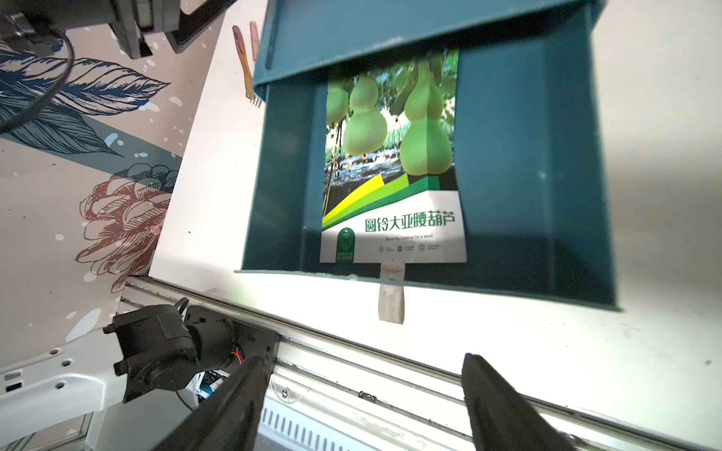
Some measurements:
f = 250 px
Where along the depth axis is the rail located at (391,370), counting from the camera? Use mm.
Answer:
311
How far does the camera sit from the surface at (76,103)? Use mm.
Answer:
454
Which one is closer up, the cabinet located at (391,31) or the surface at (140,95)?
Answer:
cabinet located at (391,31)
What's the camera's distance to the surface at (116,273)? Use mm.
Answer:
538
